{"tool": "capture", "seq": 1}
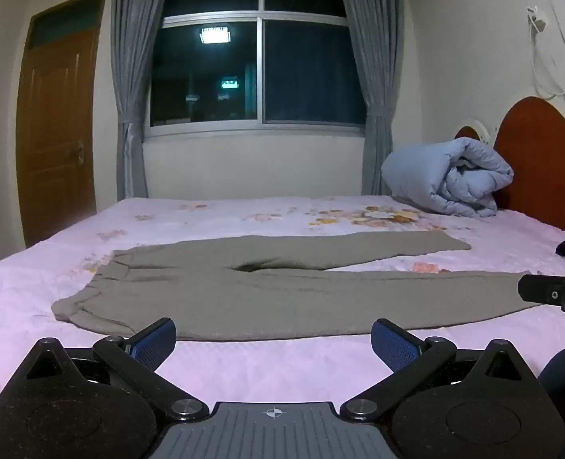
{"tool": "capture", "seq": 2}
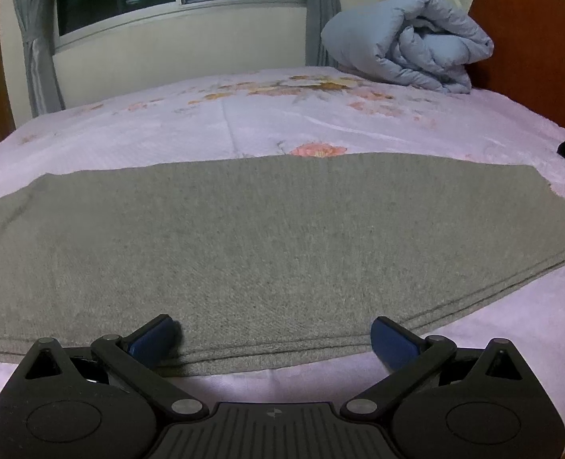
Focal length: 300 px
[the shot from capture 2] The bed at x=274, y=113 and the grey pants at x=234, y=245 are 0.34 metres apart.
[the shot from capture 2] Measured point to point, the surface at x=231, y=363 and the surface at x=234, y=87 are 0.78 metres apart.
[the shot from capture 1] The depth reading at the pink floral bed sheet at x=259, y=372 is 0.27 metres.
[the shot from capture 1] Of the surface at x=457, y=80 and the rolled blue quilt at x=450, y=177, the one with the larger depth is the surface at x=457, y=80.
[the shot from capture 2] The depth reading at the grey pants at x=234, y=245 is 0.18 metres.
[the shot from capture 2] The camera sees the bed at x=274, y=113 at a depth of 0.45 metres.
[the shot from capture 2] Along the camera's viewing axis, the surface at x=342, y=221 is 0.19 metres out.
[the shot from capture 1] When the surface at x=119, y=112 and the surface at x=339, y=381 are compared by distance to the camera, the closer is the surface at x=339, y=381.
